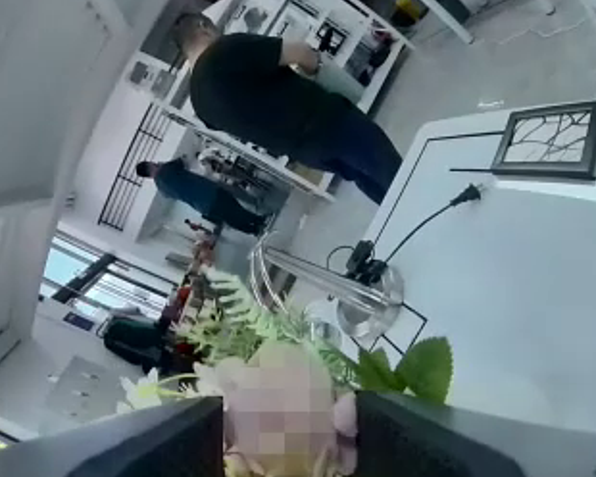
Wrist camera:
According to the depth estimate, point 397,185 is sixty-three centimetres from the camera.
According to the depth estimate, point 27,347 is two hundred fifty-five centimetres from the camera.
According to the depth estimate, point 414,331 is forty-two centimetres from the camera.
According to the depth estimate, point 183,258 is five hundred eighty-nine centimetres from the camera.
